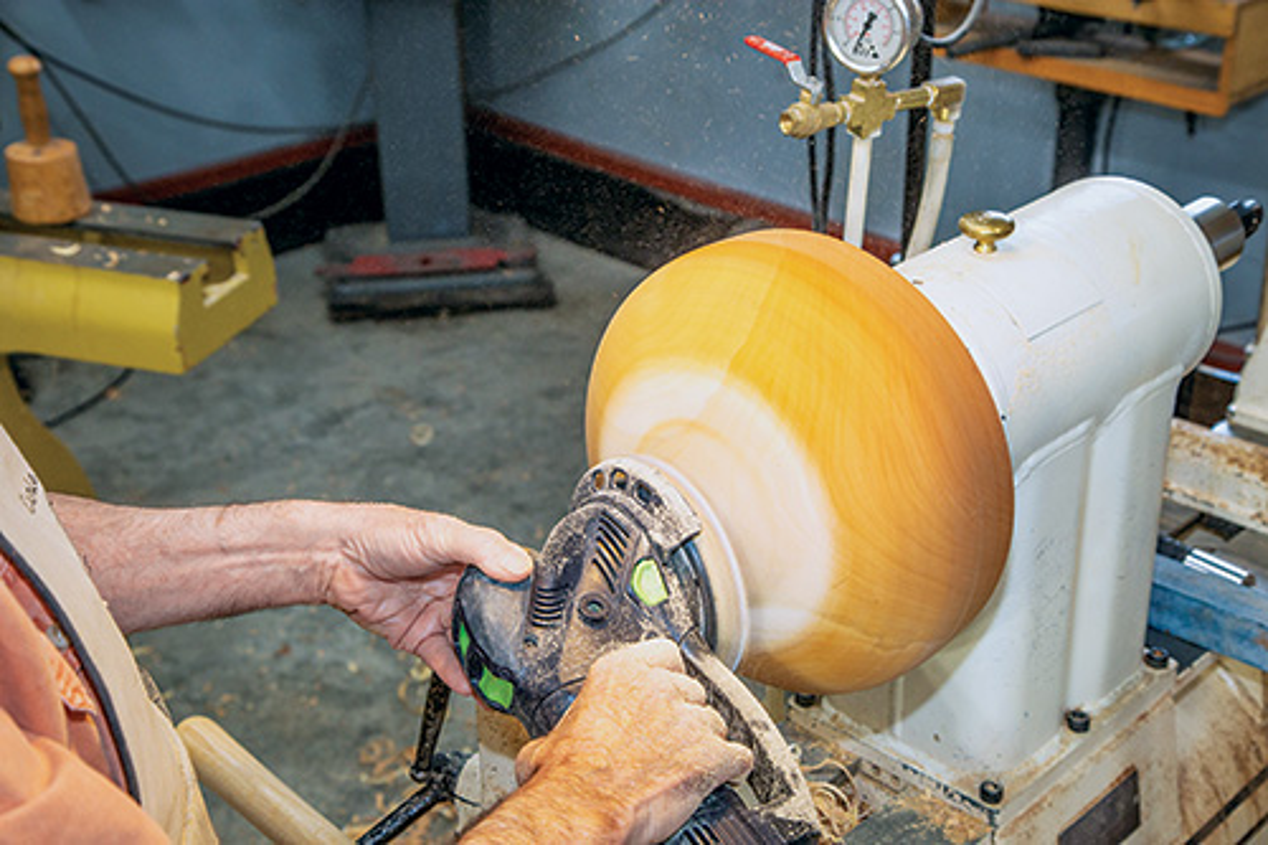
**Where along the depth axis is the white painted housing, counting from the camera? (Unit: metres)**
1.47

